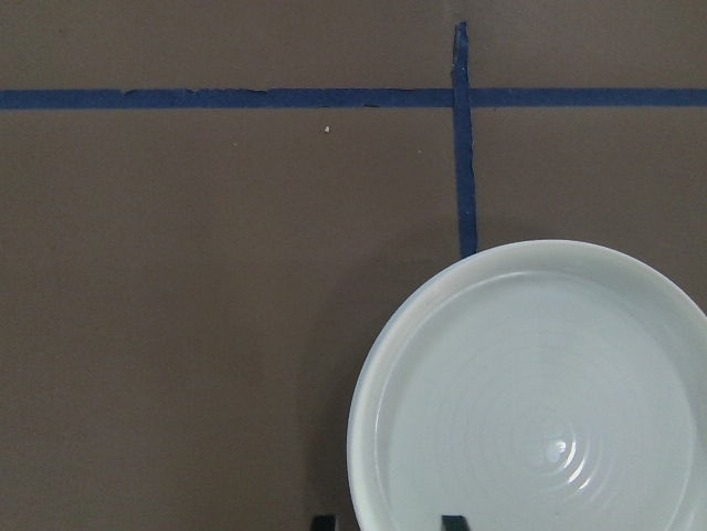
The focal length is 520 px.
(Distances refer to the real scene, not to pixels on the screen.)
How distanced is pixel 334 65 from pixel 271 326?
0.135m

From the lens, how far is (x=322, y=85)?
0.263m

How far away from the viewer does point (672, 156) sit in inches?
10.78

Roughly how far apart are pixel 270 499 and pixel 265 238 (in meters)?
0.125

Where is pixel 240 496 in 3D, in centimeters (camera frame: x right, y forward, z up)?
(-5.3, 24.7, -10.5)

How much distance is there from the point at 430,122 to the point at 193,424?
18.9cm

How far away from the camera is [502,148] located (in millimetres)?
267

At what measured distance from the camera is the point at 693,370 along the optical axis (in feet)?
0.802

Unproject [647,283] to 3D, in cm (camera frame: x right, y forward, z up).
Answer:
(13.6, 23.9, -0.4)

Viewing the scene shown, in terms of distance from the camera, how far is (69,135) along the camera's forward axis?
253 millimetres

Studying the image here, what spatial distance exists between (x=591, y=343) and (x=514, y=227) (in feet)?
0.221

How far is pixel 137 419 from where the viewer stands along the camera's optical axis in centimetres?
24.6

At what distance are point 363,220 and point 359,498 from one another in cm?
12.8

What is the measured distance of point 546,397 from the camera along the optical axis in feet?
0.807

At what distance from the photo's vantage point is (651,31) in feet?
0.910

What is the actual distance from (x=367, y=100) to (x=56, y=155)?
154mm

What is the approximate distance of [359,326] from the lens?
0.256 metres

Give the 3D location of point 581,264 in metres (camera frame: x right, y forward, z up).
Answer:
(0.106, 0.241, 0.005)
